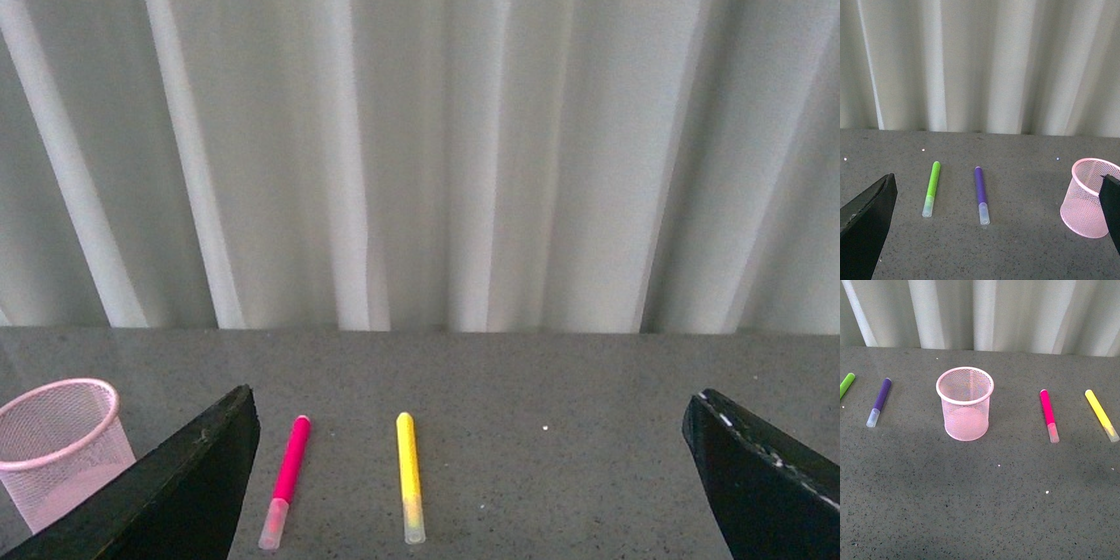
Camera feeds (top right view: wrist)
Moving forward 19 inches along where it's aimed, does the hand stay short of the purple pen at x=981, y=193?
Nope.

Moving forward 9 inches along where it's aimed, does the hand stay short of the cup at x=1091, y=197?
Nope.

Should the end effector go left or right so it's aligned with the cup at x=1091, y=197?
Right.

